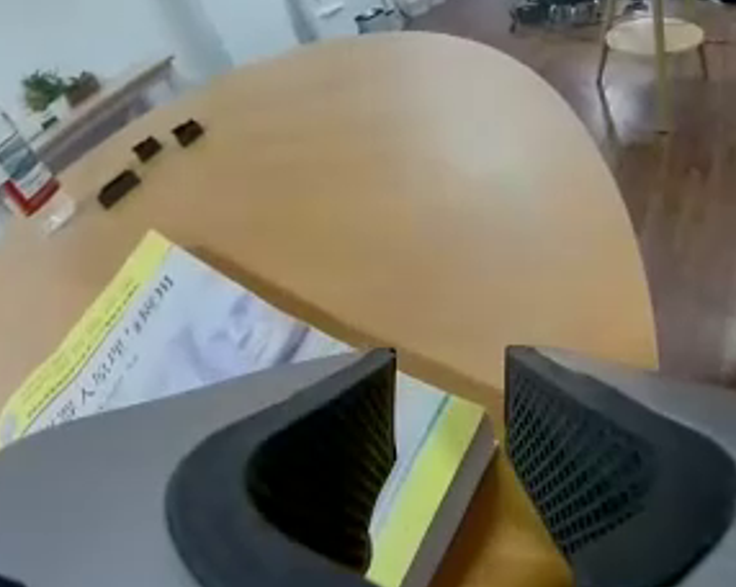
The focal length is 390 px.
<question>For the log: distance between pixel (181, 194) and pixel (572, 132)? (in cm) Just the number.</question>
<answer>34.7</answer>
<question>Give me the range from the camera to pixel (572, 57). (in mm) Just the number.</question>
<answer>1531</answer>
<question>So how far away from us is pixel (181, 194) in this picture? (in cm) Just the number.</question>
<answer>36.4</answer>
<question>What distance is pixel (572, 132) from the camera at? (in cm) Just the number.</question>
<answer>19.7</answer>
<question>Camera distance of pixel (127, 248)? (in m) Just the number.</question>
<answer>0.340</answer>
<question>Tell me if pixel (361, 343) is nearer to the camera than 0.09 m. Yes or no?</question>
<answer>No.</answer>
